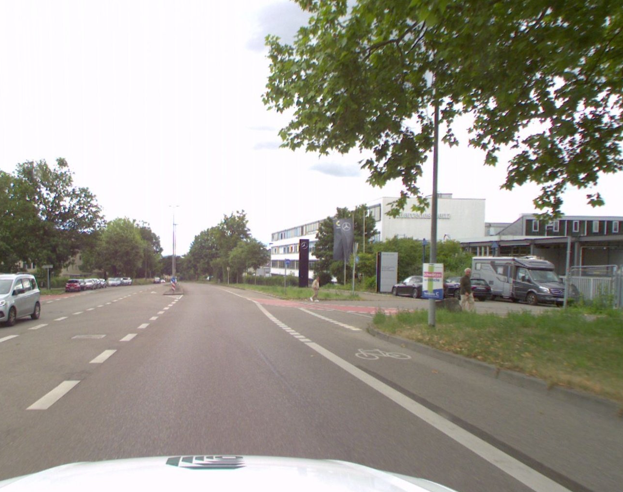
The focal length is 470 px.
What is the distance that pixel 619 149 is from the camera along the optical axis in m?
11.9

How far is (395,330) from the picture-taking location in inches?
465

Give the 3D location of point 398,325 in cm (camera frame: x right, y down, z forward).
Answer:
(194, 192, 1216)

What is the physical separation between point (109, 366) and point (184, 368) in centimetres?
129

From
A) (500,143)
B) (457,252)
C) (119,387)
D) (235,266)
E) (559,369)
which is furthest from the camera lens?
(235,266)

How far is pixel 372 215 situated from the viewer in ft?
201

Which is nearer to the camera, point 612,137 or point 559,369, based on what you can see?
point 559,369

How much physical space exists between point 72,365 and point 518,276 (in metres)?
29.6

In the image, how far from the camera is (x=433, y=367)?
8246 millimetres

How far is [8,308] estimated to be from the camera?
44.3 feet

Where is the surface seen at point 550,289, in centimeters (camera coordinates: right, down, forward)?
(1268, 250, 3011)

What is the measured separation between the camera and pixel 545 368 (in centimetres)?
712

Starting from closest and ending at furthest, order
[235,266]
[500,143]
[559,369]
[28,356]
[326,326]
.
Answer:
[559,369], [28,356], [500,143], [326,326], [235,266]

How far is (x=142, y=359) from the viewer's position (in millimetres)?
8030

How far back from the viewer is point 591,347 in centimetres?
911

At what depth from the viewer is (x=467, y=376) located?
7629mm

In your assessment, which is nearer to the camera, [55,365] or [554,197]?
[55,365]

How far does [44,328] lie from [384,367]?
10314 millimetres

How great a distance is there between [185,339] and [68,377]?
4.70m

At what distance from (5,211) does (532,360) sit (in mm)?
65246

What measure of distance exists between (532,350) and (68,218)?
55674 millimetres

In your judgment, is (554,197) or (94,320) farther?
(94,320)

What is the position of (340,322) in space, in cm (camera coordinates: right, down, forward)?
(79, 249, 1591)
